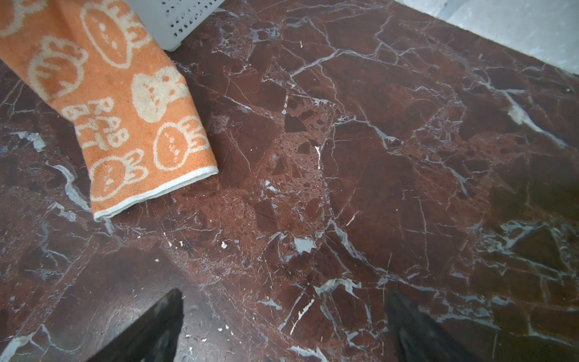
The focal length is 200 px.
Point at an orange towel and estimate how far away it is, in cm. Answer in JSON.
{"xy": [81, 49], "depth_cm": 20.7}
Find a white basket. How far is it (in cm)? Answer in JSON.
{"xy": [169, 18], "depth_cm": 25.8}
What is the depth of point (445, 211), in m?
0.206
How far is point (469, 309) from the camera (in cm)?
17.7
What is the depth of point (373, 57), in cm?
27.9
